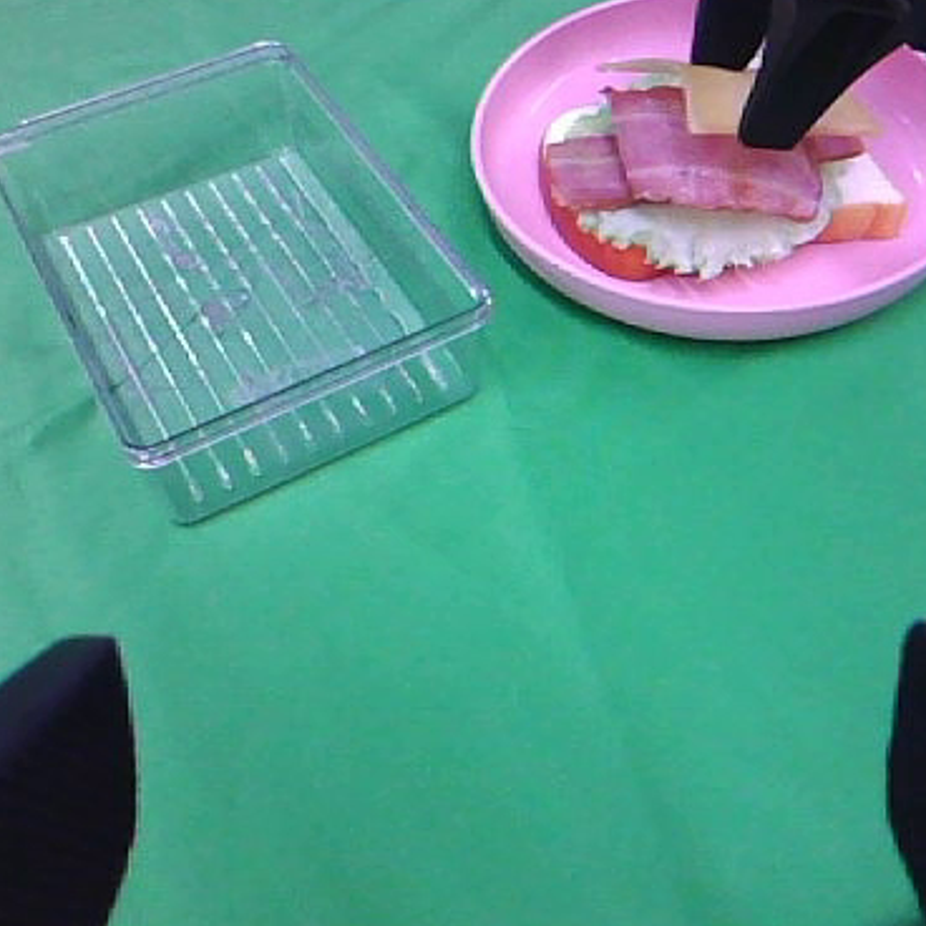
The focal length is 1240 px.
Centering the tool tip on the bacon strip at (675, 167) calls for a sideways translation of 2.7 inches to the right.
Moving straight along its axis, the tool tip reaches the level of the bacon strip at (675, 167) after 14.5 inches.
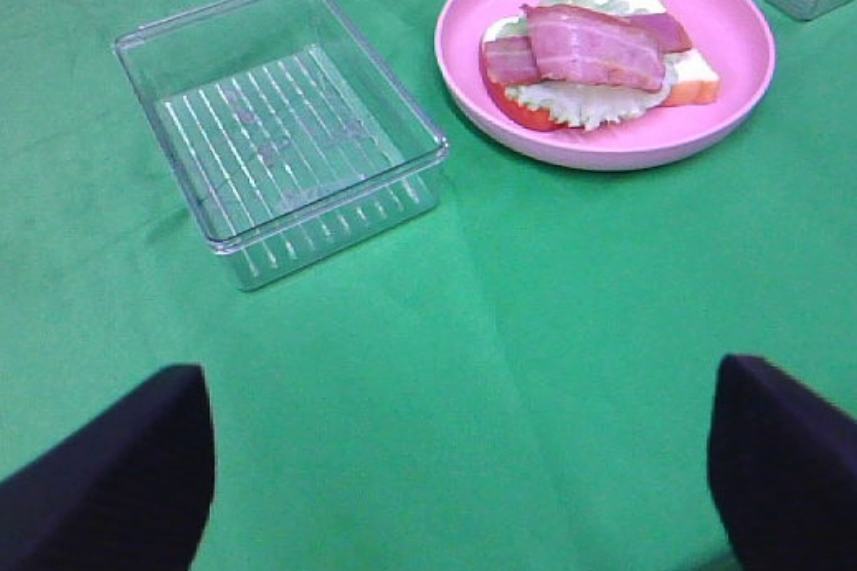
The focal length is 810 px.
Centering the tool tip on the bacon strip at (580, 45) calls for a sideways translation of 3.0 inches to the right.
Moving straight along its axis, the tool tip reaches the level of the bacon strip at (580, 45) after 14.5 inches.
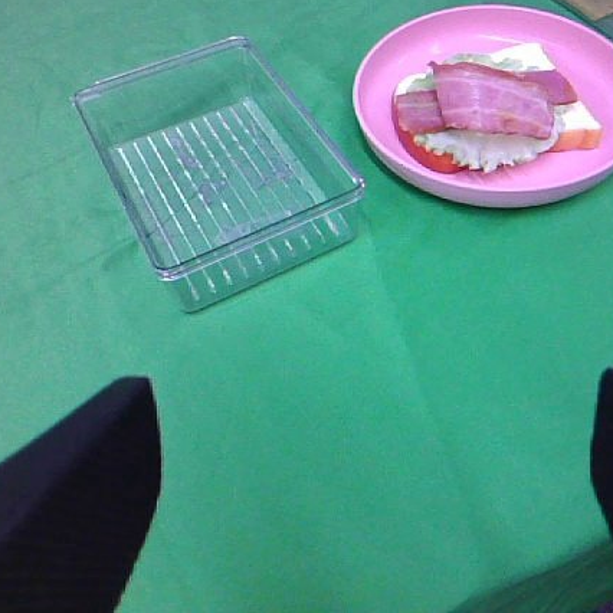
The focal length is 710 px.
Centering the tool tip on the bacon strip at (482, 98) calls for a sideways translation of 3.1 inches to the right.
Moving straight along its axis, the tool tip reaches the level of the bacon strip at (482, 98) after 14.5 inches.
